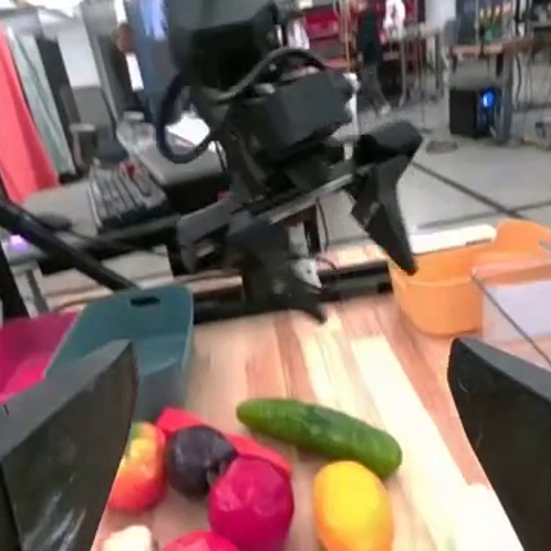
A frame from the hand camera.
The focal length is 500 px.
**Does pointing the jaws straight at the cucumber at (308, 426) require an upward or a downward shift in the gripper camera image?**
down

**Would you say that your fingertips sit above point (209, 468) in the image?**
yes

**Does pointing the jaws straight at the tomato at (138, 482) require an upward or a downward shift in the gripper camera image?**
down

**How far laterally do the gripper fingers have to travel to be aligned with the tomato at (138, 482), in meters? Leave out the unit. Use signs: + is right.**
-0.101

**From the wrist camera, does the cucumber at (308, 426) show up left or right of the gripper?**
right

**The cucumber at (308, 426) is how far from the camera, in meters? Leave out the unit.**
0.451

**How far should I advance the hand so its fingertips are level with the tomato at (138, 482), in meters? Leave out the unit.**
0.229

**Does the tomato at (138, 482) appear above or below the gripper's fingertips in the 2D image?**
below

